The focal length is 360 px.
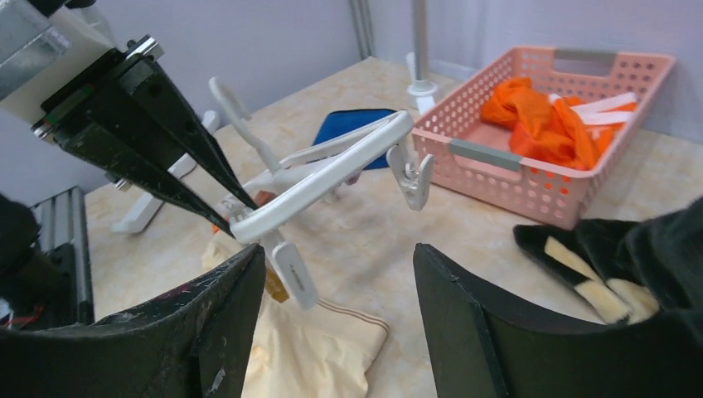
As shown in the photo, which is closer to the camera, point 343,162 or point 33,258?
point 343,162

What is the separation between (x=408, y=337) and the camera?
1.085 feet

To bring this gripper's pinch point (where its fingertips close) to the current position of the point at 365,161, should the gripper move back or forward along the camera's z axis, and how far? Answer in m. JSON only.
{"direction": "forward", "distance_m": 0.056}

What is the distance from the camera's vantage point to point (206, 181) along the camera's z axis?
0.617 metres

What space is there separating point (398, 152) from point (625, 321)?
23.4 centimetres

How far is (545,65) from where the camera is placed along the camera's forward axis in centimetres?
54.2

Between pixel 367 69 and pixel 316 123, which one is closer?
pixel 316 123

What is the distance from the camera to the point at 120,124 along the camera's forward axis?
209mm

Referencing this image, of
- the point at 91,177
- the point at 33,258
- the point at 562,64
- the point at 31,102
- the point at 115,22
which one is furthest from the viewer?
the point at 91,177

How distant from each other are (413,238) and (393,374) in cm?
15.8

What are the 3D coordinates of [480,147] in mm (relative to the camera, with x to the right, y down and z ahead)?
(136, -57, 378)

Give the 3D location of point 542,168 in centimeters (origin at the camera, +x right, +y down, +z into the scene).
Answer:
(17.9, -3.1, 33.5)

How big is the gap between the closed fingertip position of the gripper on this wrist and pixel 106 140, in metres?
0.146

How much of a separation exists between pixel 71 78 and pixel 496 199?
1.294 feet

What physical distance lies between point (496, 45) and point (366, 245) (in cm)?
46.8

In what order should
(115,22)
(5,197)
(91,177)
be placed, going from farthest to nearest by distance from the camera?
(91,177) > (115,22) > (5,197)

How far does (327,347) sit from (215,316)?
269 mm

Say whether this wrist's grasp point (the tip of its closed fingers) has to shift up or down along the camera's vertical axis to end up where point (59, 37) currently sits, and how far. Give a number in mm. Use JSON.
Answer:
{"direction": "up", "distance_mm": 87}

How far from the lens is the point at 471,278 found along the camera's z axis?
103mm

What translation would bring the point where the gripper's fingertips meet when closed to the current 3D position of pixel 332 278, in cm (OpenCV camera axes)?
(-1.8, 6.5, 25.2)

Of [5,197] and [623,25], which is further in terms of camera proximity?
[623,25]

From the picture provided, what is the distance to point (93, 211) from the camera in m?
0.628

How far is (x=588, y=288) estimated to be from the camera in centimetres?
30.2

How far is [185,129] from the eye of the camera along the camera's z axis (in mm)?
221

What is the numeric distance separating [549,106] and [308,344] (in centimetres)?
42.2

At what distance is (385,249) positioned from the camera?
41.5cm

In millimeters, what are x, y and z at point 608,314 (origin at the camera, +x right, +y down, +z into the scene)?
(211, 93, 292)
